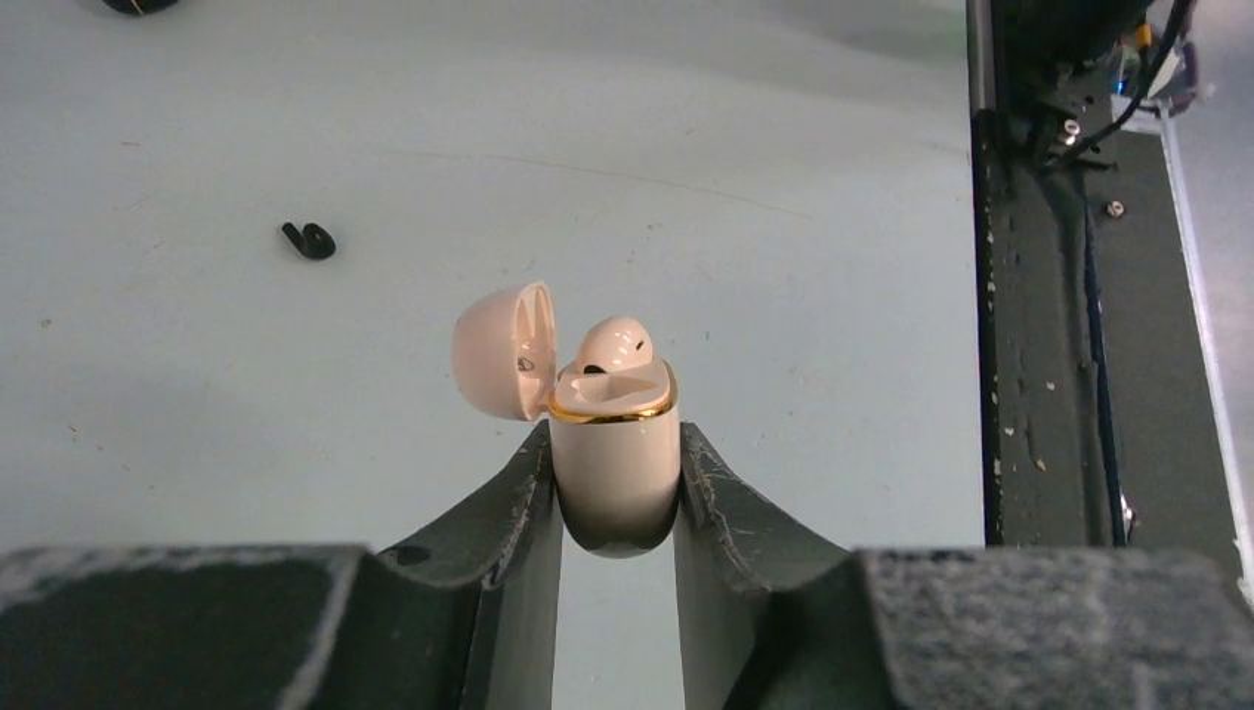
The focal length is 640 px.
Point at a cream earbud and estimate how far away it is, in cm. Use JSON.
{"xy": [615, 348], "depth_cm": 12.7}
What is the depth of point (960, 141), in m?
0.392
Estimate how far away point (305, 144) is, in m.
0.345
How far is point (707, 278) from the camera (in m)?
0.338
